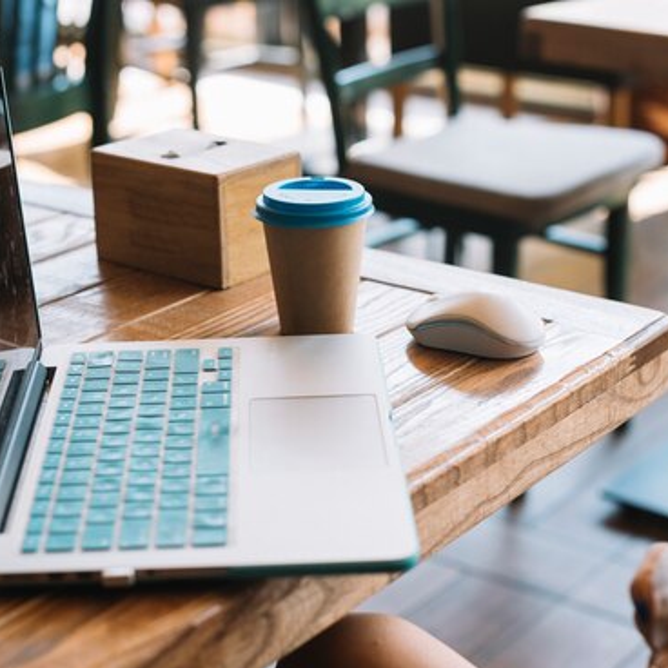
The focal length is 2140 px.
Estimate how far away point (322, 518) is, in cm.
126.8
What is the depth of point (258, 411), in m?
1.40
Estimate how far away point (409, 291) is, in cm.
165.2
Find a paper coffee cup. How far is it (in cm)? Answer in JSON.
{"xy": [314, 251], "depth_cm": 150.5}
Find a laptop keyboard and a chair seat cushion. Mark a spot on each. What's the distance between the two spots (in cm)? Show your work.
Laptop keyboard: at (137, 454), depth: about 133.5 cm
Chair seat cushion: at (512, 167), depth: about 280.7 cm
Gap in the image plane: about 47.0 cm
Depth gap = 280.7 - 133.5 = 147.2 cm
Distance = sqrt(gap in the image plane^2 + depth gap^2) = sqrt(47.0^2 + 147.2^2) = 154.5 cm
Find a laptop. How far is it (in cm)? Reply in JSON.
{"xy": [122, 407], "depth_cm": 140.5}
